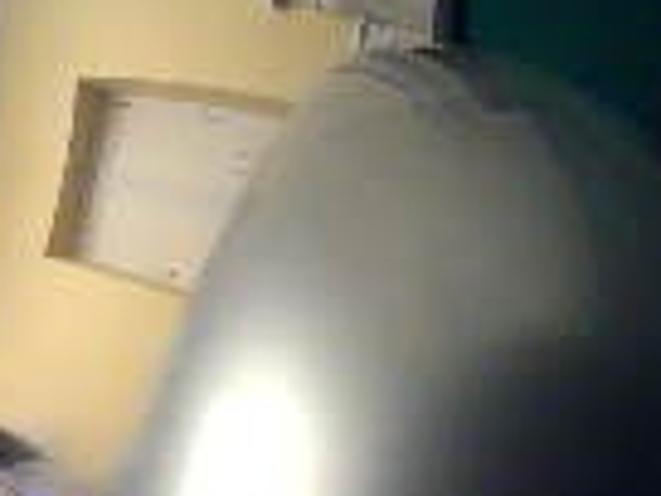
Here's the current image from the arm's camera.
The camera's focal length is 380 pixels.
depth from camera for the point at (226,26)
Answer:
8 feet
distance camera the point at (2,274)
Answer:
7 feet
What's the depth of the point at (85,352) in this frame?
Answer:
7 feet
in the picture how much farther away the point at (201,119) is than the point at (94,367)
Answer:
2 feet
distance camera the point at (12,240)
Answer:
8 feet
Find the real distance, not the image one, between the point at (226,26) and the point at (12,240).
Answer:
8 feet
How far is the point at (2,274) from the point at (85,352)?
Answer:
3 feet
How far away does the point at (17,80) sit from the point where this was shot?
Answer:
7 feet
